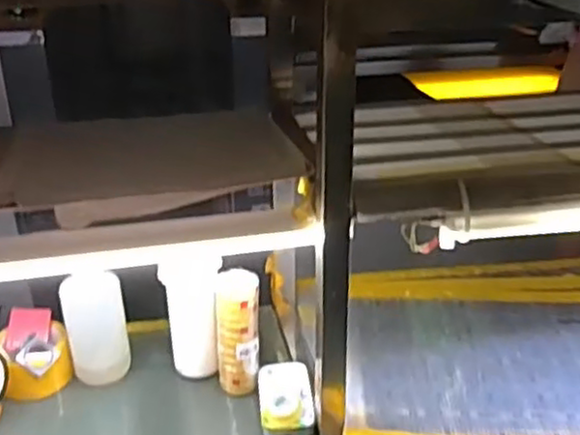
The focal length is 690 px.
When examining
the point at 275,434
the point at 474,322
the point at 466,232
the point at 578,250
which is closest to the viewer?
the point at 466,232

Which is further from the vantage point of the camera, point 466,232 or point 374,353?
point 374,353

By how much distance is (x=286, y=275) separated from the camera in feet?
3.331

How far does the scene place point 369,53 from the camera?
7.359ft

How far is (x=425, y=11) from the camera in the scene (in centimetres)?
211.8

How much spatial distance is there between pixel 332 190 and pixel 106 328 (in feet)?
1.255

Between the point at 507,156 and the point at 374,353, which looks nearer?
the point at 507,156

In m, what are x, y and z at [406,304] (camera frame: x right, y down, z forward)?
(0.174, 0.131, 1.023)

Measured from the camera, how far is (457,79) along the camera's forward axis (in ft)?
7.129

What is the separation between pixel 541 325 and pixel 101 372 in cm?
62.7

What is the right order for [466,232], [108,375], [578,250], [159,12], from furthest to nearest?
[159,12]
[578,250]
[108,375]
[466,232]

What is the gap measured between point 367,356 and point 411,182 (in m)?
0.322

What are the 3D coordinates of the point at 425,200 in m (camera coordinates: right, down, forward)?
(0.140, -0.017, 0.706)

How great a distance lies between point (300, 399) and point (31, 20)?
1.238 metres

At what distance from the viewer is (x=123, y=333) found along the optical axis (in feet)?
2.900

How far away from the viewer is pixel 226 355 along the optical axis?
838mm

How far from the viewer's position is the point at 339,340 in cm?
75.2

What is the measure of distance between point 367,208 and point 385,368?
30.2 cm

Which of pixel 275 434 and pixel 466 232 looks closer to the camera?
pixel 466 232

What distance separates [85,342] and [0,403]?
11.8 centimetres

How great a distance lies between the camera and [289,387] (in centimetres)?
84.6

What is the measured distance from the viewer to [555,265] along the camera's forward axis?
1.174m

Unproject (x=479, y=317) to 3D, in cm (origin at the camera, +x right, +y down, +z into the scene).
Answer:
(28.0, 14.7, 100.9)
